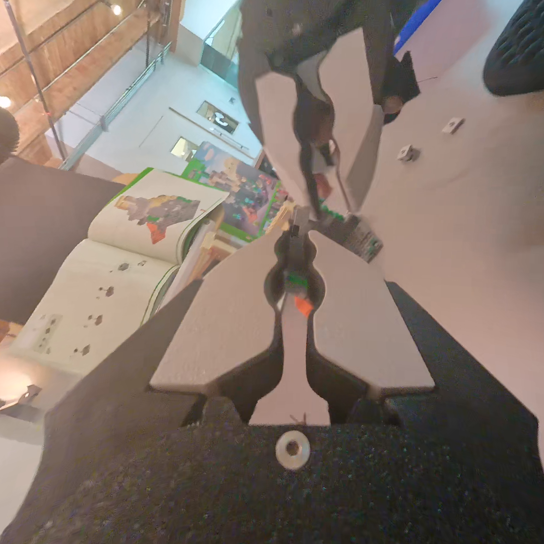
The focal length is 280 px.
Looking at this photo, is the spot at (538, 106) or the spot at (151, 216) farther from where the picture was taken? Reply in plain English.
Answer: That would be the spot at (151, 216).
Estimate how far the spot at (65, 27) lies from the spot at (97, 171) in the physical scene. Reply in plain English.
Answer: Just about 1.851 meters.
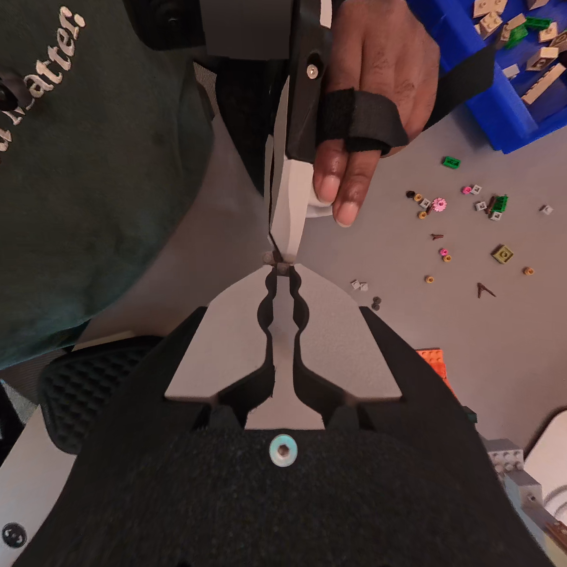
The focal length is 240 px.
Looking at this photo, is the spot at (403, 61) or the spot at (35, 103) farther from where the picture was taken? Reply in plain English.
Answer: That would be the spot at (35, 103).
Estimate how far the spot at (403, 61) lies from the spot at (326, 356) in the physical scene. Reply in plain English.
Answer: Just about 0.156 meters.
